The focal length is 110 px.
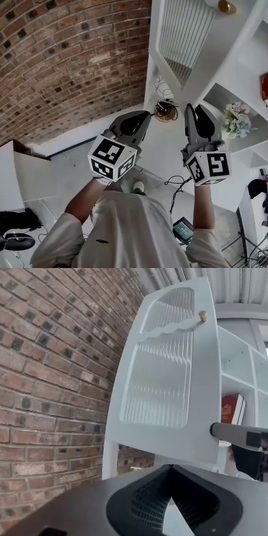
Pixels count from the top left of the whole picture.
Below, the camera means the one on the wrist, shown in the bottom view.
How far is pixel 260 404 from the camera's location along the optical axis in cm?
45.5

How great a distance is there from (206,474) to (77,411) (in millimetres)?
552

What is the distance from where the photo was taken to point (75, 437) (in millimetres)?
509

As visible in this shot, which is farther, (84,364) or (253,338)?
(253,338)

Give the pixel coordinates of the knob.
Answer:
[202, 316]

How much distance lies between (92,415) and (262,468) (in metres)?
0.645

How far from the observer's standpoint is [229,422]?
41.3cm

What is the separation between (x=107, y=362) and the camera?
2.110 feet

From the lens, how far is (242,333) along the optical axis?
0.760m

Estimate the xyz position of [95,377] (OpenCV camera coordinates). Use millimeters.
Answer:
(-197, -121, 592)

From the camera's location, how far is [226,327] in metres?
0.902

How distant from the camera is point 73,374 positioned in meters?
0.503

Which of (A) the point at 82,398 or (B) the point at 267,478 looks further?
(A) the point at 82,398

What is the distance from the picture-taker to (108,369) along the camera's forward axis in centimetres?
65.0

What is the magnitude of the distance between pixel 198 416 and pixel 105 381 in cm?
56.3

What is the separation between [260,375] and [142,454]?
1.192 metres

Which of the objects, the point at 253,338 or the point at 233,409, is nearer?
the point at 233,409

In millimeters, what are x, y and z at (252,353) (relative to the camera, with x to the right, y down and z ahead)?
(702, -337, 413)
